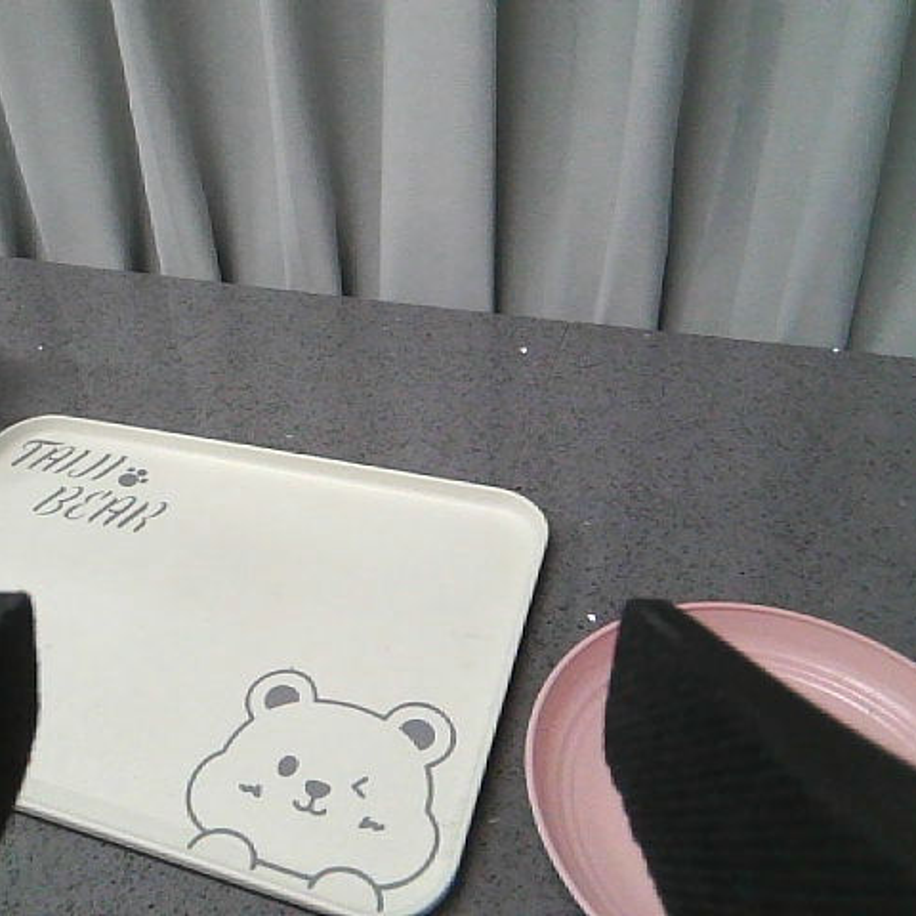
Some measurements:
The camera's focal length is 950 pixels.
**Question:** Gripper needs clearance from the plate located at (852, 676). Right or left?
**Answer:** Left.

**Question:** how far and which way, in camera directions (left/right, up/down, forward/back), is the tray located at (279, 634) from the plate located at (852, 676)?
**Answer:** Left: 262 millimeters, then up: 3 millimeters, then forward: 70 millimeters.

